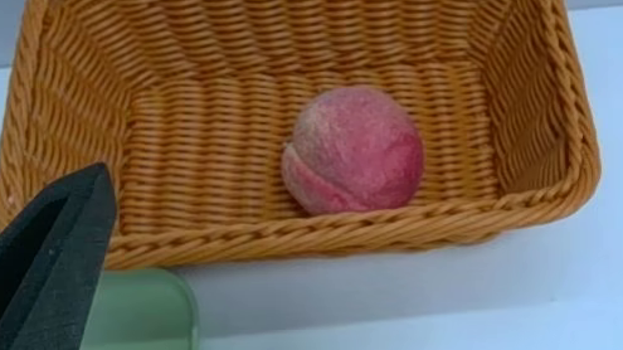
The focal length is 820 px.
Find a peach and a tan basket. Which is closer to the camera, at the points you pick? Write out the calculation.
Peach: at (354, 147), depth: about 40.6 cm
Tan basket: at (186, 40), depth: about 50.3 cm
Comparison: 40.6 < 50.3
Closer to the camera: peach
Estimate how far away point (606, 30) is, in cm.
54.2
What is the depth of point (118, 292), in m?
0.465
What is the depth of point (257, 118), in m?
0.505
